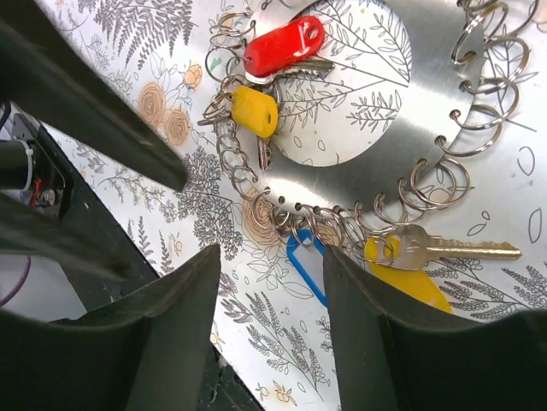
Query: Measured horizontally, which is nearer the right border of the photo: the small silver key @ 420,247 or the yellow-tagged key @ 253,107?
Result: The small silver key
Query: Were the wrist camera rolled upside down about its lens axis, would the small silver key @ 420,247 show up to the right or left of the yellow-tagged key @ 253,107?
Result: Left
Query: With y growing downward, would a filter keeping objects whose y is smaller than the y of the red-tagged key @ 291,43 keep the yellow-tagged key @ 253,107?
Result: No
